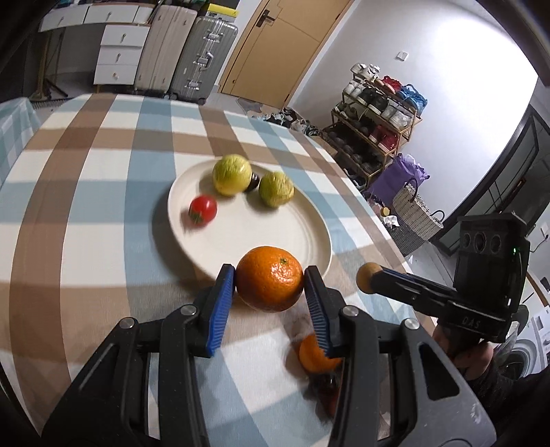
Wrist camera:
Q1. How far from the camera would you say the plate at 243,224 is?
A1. ~24.0 cm

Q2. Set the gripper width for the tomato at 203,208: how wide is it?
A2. ~2.8 cm

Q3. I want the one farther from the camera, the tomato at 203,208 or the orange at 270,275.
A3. The tomato

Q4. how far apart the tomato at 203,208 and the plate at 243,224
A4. ~5.9 cm

